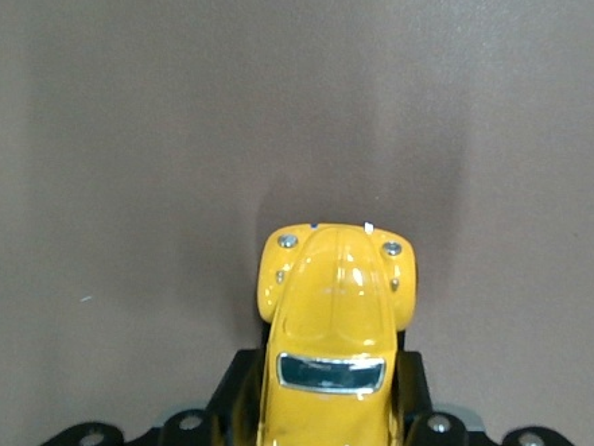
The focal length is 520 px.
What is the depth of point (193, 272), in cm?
17.3
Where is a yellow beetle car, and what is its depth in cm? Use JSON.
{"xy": [337, 283], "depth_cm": 14.1}
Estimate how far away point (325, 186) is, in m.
0.173
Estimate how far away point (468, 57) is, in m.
0.172
